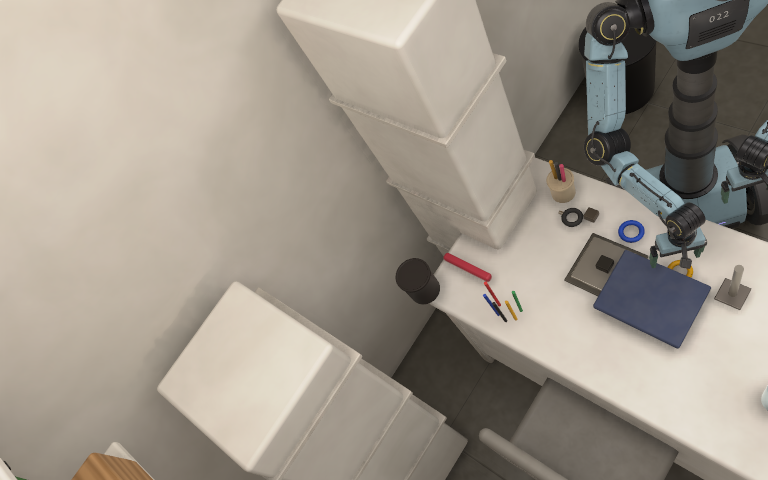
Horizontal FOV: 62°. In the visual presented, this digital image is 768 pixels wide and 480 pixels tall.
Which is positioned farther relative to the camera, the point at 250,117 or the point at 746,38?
the point at 746,38

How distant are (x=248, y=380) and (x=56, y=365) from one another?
0.44 m

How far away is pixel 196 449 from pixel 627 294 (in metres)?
1.39

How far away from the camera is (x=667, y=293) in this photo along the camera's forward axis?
1.78 metres

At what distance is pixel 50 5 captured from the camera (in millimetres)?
1171

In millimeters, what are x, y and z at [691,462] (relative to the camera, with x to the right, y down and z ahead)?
(925, 670, 1919)

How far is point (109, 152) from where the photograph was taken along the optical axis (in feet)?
4.51

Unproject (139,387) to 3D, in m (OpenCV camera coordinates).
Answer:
(-0.657, 0.396, 1.714)

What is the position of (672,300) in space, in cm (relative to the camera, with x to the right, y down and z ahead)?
(80.0, 16.8, 177.0)

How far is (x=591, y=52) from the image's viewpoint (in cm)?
164.6

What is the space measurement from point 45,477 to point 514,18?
2.15 meters

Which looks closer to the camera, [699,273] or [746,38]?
[699,273]

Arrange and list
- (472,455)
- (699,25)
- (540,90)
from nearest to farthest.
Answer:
(699,25) < (472,455) < (540,90)

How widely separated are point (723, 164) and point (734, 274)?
88.5cm

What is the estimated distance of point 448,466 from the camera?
8.304 feet

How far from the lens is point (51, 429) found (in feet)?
5.08

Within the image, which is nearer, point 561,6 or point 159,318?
point 159,318

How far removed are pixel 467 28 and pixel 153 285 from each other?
986mm

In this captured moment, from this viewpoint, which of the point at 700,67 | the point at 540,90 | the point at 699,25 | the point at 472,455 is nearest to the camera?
the point at 699,25

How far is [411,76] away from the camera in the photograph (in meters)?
1.35

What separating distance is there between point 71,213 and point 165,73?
0.36 metres

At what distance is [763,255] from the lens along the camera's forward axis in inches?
69.69

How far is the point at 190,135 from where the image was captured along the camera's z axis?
1.52m
